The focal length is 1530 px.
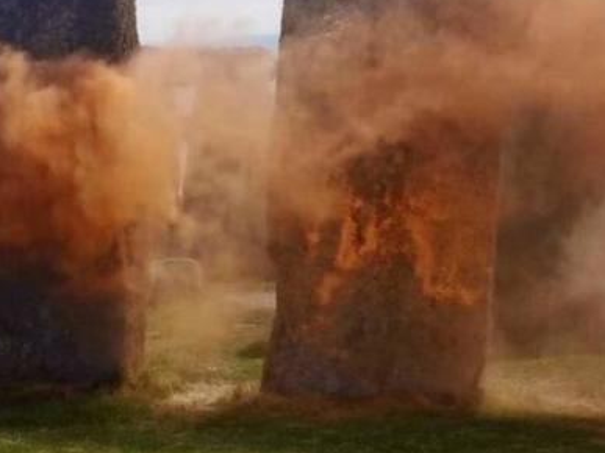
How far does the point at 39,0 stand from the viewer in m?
12.9

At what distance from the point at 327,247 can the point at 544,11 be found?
8.60 ft

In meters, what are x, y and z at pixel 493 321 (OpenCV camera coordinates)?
(2.04, 1.01, 16.57)

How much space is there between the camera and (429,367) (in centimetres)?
1215

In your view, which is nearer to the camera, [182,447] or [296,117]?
[182,447]

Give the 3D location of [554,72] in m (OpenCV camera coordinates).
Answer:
(2.07, -1.27, 12.72)

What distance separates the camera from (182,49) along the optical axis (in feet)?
46.8

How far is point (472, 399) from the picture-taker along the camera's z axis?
40.0 ft

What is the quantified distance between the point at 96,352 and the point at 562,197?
623cm

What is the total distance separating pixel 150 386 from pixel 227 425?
1796 millimetres

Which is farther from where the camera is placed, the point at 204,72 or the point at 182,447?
the point at 204,72

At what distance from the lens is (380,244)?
12.2 m

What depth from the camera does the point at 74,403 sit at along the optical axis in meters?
12.2

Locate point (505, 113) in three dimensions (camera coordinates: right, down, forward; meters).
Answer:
(1.64, -0.91, 12.44)

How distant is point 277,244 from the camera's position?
12460mm

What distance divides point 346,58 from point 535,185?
5.21m

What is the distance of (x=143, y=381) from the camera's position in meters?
13.0

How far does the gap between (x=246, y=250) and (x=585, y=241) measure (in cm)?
812

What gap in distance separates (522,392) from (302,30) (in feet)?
12.0

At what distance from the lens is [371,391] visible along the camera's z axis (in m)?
12.2
